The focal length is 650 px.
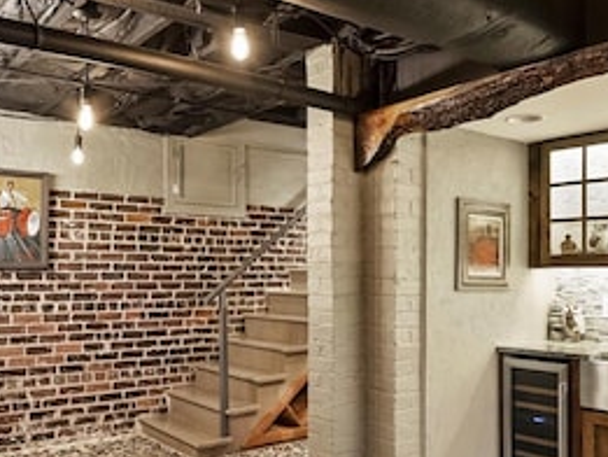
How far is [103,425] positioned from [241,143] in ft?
8.54

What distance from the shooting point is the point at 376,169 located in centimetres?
334

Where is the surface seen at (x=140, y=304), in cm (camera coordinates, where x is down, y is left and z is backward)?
(63, 134, -524)

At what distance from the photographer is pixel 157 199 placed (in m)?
5.33

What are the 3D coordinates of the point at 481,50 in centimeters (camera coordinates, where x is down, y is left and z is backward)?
(-64, -64, -244)

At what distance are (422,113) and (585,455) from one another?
1935 mm

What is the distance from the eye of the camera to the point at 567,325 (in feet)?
13.1

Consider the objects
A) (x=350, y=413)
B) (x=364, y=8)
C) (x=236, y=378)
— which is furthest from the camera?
(x=236, y=378)

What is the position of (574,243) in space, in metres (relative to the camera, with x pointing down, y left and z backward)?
(0.10, -1.57, -3.87)

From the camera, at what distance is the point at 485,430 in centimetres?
359

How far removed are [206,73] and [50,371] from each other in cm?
302

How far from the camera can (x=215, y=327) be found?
5.58m

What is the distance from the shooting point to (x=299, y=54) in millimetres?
3597

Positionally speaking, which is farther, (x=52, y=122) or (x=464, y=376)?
(x=52, y=122)

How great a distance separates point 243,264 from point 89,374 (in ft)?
5.05

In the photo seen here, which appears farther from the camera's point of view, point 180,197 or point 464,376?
point 180,197

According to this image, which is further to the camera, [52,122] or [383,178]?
[52,122]

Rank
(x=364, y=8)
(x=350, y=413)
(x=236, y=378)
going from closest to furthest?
1. (x=364, y=8)
2. (x=350, y=413)
3. (x=236, y=378)

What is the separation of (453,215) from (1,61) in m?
2.68

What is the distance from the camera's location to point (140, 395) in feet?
17.0

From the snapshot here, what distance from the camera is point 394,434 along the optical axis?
3160 mm

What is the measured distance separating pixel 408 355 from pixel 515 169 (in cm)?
143

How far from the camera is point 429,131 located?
325 cm
